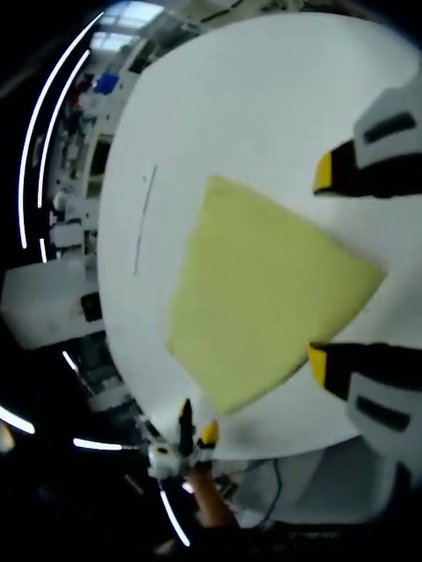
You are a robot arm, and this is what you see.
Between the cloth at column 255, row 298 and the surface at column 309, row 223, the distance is 10 centimeters.
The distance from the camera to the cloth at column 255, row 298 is 21 centimeters.
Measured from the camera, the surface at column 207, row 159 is 23 centimeters away.
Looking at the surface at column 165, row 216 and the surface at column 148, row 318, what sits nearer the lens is the surface at column 165, row 216.
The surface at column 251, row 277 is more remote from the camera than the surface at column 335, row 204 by 7 centimeters.
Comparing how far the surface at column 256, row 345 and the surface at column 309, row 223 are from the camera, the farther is the surface at column 256, row 345.
